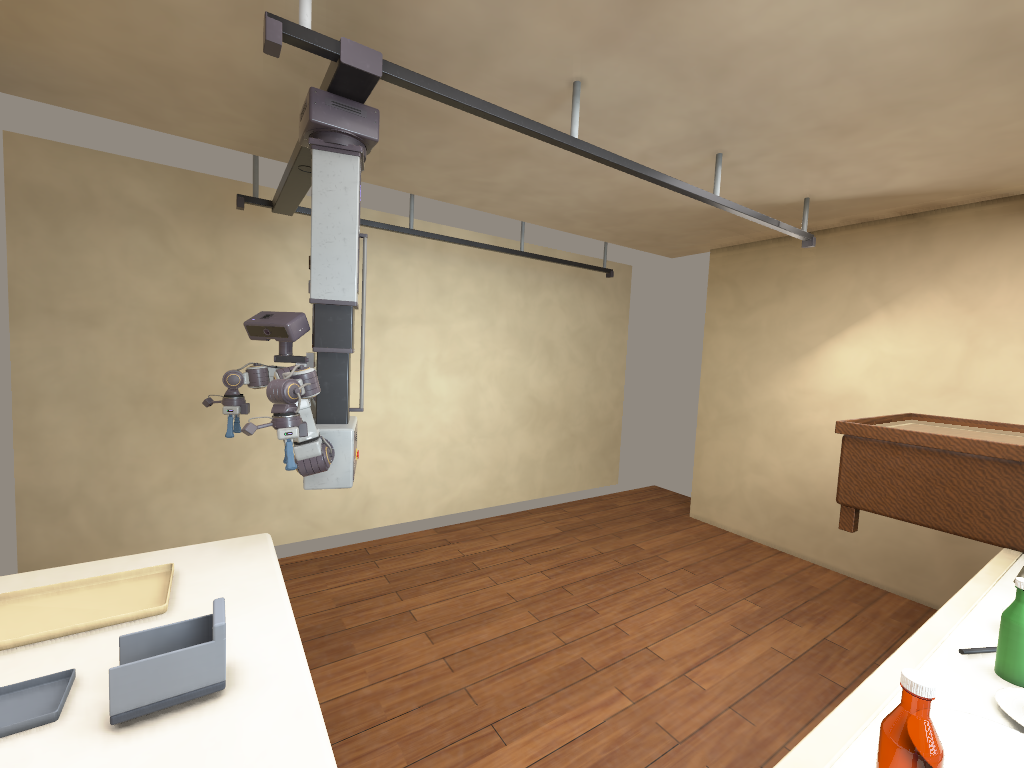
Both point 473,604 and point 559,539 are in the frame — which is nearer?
point 473,604

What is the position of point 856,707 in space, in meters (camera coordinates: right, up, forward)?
(0.660, -0.619, 0.852)

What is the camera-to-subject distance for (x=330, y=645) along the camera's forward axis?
7.716 feet

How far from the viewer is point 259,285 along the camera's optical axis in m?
3.253

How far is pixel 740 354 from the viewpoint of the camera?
4.101m

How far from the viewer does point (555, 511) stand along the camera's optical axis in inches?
177.52

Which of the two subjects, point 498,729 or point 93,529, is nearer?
point 498,729

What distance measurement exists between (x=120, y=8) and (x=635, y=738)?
10.913 feet

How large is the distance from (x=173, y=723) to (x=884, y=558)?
13.632ft

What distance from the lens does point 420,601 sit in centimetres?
279.9

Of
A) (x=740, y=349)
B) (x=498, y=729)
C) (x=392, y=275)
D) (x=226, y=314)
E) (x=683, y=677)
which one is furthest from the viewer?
(x=740, y=349)

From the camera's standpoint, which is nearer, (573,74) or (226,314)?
(573,74)

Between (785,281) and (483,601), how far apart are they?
3.500 m

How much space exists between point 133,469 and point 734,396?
4.759 meters

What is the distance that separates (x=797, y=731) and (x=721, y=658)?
1.544 feet

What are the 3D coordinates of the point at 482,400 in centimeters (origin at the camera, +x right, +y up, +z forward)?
(-29.1, -16.3, 438.6)

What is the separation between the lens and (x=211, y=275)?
308.9 cm

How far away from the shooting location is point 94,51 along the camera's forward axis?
5.677 ft

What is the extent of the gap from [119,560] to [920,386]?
4.347m

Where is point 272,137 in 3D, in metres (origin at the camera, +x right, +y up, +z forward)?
(-1.288, 1.326, 2.392)

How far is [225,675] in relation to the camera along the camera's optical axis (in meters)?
0.813

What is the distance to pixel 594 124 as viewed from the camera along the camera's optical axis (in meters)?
2.100

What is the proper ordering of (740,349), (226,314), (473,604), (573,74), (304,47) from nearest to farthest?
(304,47) → (573,74) → (473,604) → (226,314) → (740,349)
